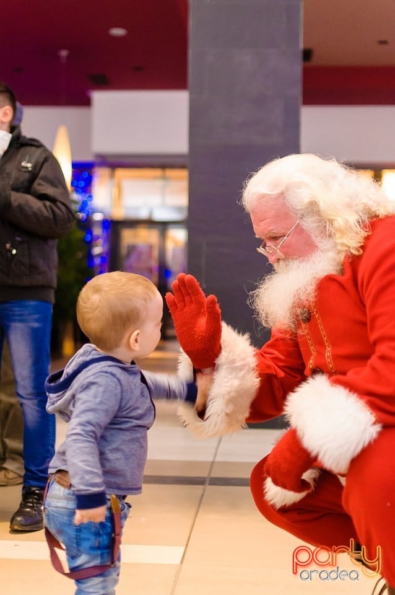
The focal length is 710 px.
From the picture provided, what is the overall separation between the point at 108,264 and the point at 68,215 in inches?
417

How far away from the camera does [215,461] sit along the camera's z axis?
3770mm

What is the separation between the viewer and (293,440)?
1598mm

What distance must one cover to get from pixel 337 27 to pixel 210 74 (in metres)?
3.74

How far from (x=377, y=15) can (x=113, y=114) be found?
15.0ft

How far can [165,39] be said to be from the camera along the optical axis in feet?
27.2

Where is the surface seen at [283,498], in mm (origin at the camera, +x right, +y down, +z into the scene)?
(216, 502, 1766)

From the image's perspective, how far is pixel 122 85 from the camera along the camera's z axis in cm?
1037

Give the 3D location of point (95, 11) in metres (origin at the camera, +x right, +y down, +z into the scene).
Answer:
(-1.10, -3.06, 7.55)

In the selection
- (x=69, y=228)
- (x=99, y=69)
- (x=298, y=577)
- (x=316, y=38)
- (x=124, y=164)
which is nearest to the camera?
(x=298, y=577)

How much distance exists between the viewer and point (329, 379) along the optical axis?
1642 mm

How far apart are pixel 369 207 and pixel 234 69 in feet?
10.5

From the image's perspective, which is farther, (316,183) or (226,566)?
(226,566)

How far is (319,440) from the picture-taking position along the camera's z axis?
1515 mm

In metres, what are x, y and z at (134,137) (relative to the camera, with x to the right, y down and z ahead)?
(-0.96, -2.43, 10.74)

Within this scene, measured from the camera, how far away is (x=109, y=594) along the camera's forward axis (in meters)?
1.68

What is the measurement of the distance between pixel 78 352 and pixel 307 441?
612mm

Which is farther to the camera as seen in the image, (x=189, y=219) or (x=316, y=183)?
(x=189, y=219)

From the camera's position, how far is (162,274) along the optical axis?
13914 millimetres

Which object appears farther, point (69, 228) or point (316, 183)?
point (69, 228)

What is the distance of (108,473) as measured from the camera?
5.39ft

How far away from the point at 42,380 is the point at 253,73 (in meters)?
2.78

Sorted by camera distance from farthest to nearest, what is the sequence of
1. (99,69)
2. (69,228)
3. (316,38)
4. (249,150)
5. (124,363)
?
1. (99,69)
2. (316,38)
3. (249,150)
4. (69,228)
5. (124,363)
